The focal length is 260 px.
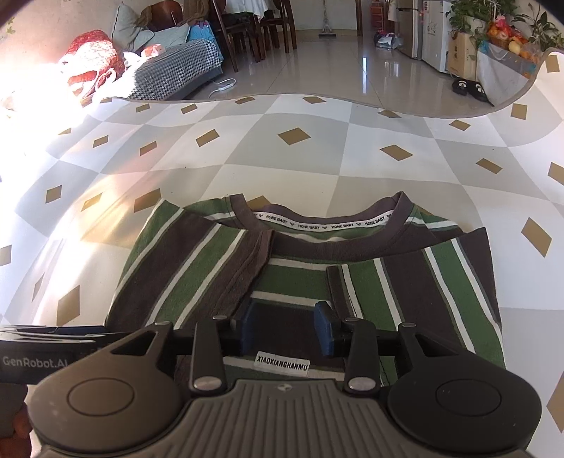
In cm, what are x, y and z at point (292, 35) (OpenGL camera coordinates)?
(10.0, 228.6, -219.9)

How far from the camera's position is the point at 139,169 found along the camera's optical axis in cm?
45.3

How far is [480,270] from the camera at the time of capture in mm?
181

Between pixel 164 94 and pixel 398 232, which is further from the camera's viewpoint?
pixel 164 94

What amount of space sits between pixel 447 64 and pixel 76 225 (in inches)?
94.34

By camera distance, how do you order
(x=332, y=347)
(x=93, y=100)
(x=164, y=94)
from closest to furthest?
(x=332, y=347)
(x=93, y=100)
(x=164, y=94)

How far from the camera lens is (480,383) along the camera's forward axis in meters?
0.047

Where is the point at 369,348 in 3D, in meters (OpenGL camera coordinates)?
(0.027, -0.032, -0.074)

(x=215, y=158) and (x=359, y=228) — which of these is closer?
(x=359, y=228)

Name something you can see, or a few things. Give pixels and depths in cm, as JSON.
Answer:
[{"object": "small white label", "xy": [282, 366], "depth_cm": 16.8}, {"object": "checkered mat", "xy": [289, 166], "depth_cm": 36.5}]

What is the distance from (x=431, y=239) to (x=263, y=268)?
5.96 inches

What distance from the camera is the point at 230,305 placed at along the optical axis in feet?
0.648

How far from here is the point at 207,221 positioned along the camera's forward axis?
260mm

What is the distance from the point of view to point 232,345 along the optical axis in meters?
0.090

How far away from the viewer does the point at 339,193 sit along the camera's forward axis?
0.313m

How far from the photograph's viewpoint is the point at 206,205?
0.272 metres

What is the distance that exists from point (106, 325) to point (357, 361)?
0.235m

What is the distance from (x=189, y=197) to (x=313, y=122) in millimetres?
271
